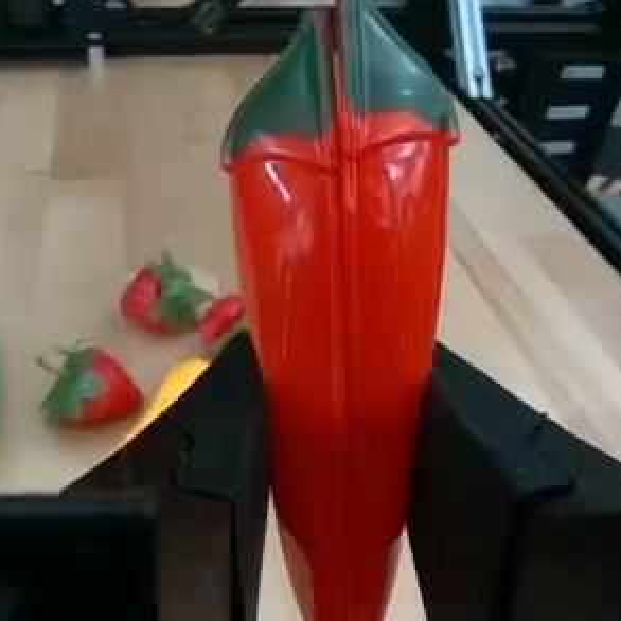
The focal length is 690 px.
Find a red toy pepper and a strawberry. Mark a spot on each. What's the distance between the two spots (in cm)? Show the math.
Red toy pepper: at (340, 136), depth: about 7.9 cm
Strawberry: at (96, 397), depth: about 27.4 cm
Offset in the image plane: about 10.6 cm
Depth offset = 27.4 - 7.9 = 19.5 cm
Total distance = sqrt(offset in the image plane^2 + depth offset^2) = sqrt(10.6^2 + 19.5^2) = 22.2 cm
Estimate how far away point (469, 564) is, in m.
0.072
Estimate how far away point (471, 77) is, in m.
0.586
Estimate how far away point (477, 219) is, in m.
0.438
